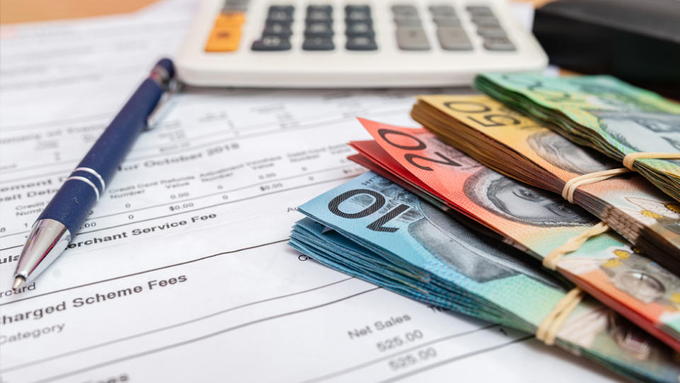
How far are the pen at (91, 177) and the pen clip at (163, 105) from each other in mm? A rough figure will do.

102

